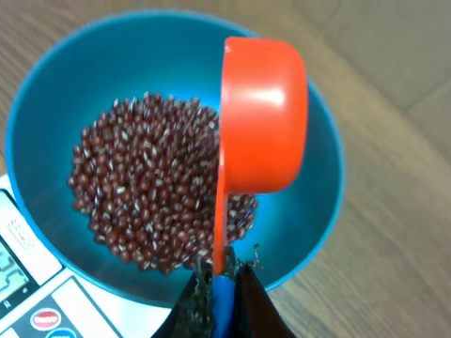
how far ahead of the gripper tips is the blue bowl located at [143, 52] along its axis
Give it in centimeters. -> About 13.7 cm
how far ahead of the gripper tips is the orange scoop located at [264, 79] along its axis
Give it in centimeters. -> About 3.6 cm
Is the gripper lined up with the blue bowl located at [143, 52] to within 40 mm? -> Nope
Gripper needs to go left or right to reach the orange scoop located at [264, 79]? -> Right
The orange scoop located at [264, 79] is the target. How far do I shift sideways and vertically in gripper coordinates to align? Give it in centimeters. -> Right 1.1 cm / up 5.5 cm
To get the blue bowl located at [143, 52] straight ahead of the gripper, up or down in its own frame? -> Up
